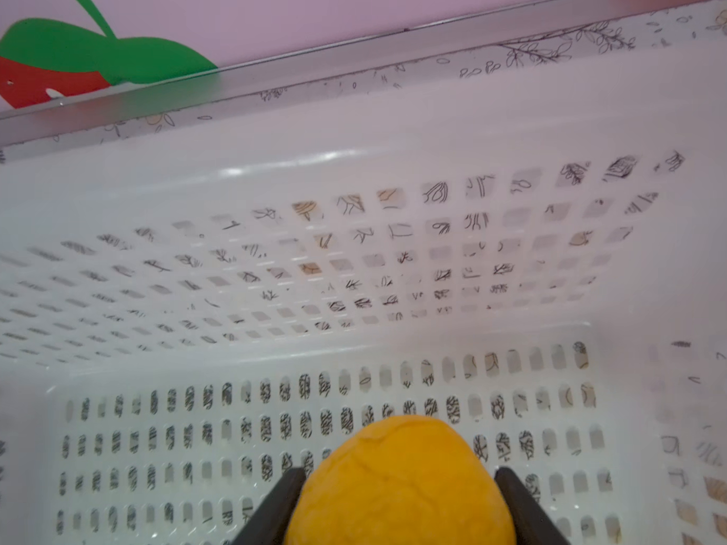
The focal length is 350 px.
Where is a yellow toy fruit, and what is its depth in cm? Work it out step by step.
Position in the image: (400, 532)
Endpoints: (293, 513), (509, 513)
Apparent span = 509 - 293 = 216 px
True span ≈ 4.5 cm
Distance from the camera = focal length * true span / apparent span = 350 * 4.5 / 216 = 7.3 cm
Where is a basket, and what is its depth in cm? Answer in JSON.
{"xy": [582, 258], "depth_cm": 11.5}
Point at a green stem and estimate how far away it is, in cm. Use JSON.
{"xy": [88, 4], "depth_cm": 18.9}
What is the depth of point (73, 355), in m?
0.161
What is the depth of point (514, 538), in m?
0.074
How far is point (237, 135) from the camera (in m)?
0.077
